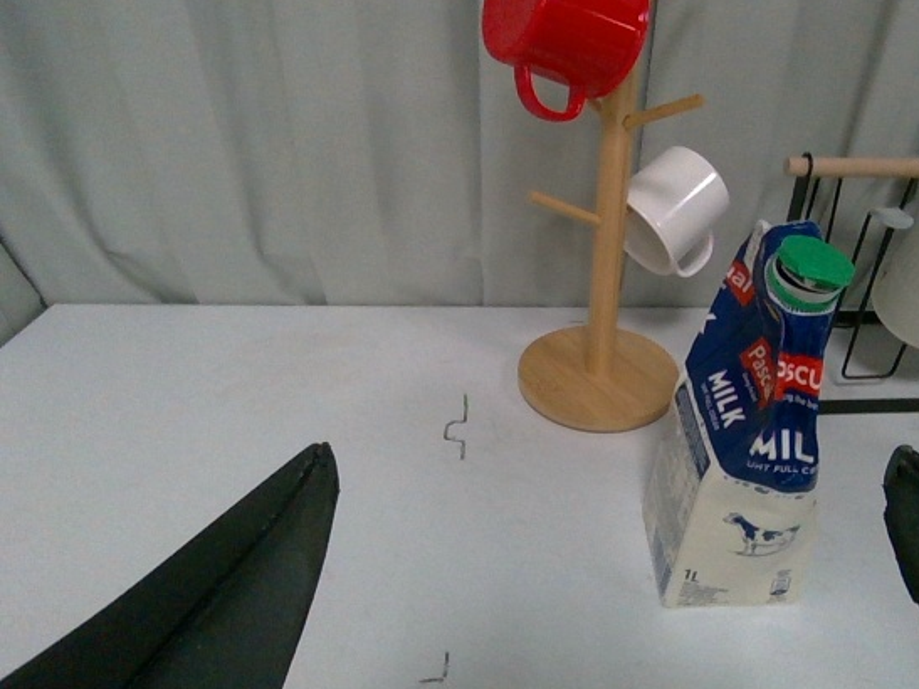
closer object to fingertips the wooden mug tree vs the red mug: The red mug
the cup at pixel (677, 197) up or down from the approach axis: Down
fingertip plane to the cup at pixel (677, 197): 360 millimetres
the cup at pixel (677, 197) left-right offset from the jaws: 88 millimetres to the right
